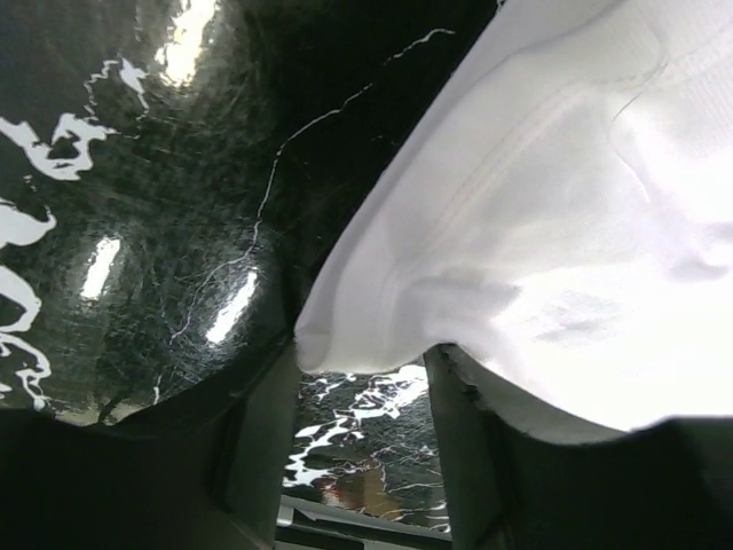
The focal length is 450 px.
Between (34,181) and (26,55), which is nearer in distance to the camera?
(26,55)

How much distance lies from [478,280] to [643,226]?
4.3cm

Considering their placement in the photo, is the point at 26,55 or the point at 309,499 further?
the point at 309,499

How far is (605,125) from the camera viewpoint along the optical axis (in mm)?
95

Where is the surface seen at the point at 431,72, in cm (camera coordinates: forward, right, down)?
(8.9, 1.3, -4.1)

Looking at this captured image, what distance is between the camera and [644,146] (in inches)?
3.83

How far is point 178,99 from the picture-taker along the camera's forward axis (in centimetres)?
9.3

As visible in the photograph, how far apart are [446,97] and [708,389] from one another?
15.6cm

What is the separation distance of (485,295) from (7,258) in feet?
0.452

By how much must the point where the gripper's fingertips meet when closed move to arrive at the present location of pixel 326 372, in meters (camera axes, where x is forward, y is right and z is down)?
(0.019, -0.014, 0.016)

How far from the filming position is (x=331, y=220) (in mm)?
116

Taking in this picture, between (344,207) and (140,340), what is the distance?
0.092 metres

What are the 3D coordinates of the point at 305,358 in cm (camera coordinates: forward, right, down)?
(15.7, -2.2, 2.8)

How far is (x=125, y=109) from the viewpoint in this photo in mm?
94

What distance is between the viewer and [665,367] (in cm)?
15.5

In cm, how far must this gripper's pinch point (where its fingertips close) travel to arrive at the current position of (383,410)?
5.6

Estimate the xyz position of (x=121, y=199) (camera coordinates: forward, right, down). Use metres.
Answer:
(0.111, -0.062, -0.020)

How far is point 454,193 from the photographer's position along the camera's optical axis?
10.8 cm

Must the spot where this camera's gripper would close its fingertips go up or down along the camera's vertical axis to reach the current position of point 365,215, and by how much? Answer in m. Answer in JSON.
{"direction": "up", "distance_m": 0.035}

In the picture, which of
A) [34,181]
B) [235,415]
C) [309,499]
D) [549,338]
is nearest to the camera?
[235,415]

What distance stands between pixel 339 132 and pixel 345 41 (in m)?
0.019

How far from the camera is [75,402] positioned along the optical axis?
186mm

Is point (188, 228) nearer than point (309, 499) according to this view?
Yes

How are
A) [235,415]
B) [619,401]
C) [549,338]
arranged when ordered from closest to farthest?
[235,415] < [549,338] < [619,401]

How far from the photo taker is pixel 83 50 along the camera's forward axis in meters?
0.086

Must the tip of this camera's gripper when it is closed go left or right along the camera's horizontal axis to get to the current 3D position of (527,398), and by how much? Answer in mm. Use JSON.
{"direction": "right", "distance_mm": 35}

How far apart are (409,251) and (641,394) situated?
0.117 metres
